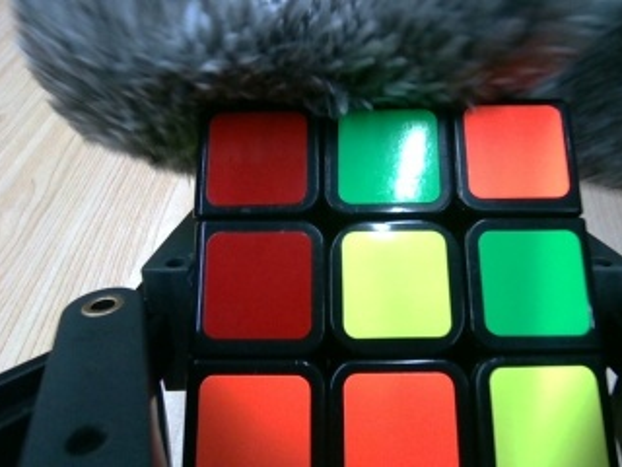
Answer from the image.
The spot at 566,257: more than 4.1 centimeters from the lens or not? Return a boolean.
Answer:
True
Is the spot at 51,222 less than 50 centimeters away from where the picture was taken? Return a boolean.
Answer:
True
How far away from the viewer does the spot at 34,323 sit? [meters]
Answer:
About 0.209 meters.
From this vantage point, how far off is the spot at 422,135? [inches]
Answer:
About 2.9 inches.
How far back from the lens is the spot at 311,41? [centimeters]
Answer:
About 6.6 centimeters.
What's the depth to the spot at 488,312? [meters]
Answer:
About 0.067 meters.
